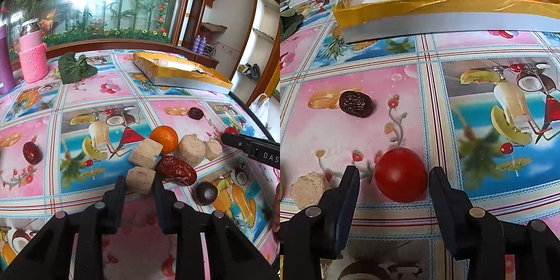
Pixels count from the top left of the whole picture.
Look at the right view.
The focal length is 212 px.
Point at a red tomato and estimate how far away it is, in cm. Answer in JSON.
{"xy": [401, 179], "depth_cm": 10.9}
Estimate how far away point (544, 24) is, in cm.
19.2
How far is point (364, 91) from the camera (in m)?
0.188
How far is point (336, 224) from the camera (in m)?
0.070
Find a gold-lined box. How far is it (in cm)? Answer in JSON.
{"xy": [451, 15], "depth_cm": 20.4}
